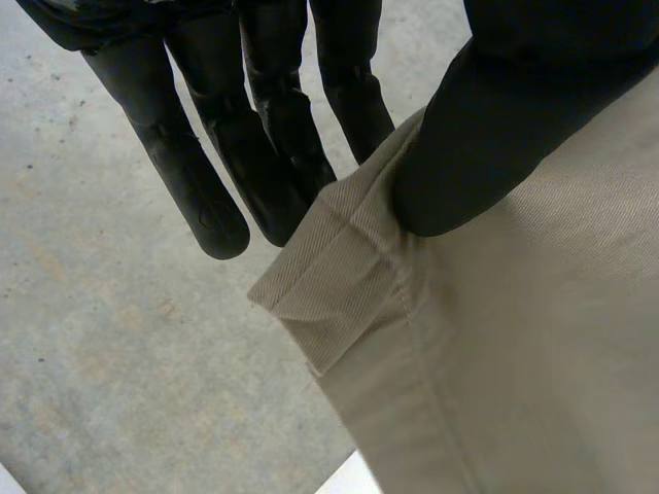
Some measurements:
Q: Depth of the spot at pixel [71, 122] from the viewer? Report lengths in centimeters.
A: The spot at pixel [71, 122] sits about 70.1 centimetres away.
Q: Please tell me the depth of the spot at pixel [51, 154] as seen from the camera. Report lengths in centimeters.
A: Looks like 68.6 centimetres.
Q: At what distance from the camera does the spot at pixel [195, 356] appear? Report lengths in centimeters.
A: Roughly 68.9 centimetres.
